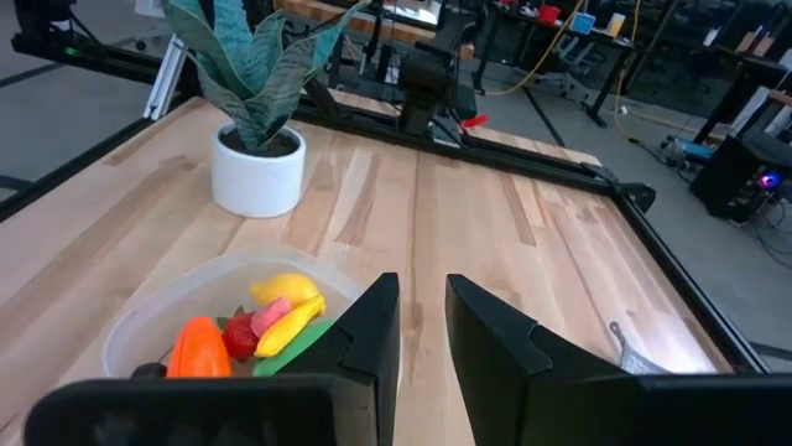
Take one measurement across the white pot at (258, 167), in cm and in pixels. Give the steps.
Actual size ≈ 9.2 cm
Edge pixels: (212, 168), (302, 174)
Apparent size = √((302 - 212)² + (174 - 168)²) = 90 px
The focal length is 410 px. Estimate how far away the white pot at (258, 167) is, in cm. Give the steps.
Depth = focal length · actual size / apparent size = 410 · 9.2 / 90 = 41.9 cm
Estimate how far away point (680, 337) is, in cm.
43.9
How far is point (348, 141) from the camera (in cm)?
64.0
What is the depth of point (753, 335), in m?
1.870
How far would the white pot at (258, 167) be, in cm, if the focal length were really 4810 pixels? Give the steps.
Depth = focal length · actual size / apparent size = 4810 · 9.2 / 90 = 491.7 cm
